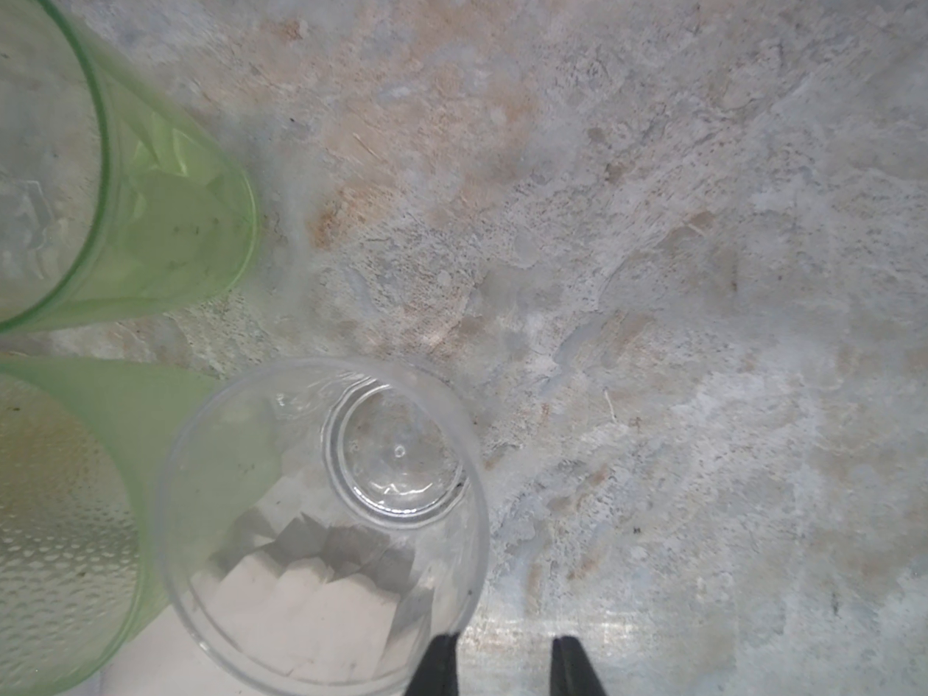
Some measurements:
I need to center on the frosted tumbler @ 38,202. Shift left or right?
Left.
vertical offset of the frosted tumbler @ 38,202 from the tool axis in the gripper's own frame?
0.061 m up.
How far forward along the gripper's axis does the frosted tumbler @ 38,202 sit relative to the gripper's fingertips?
Around 0.127 m.
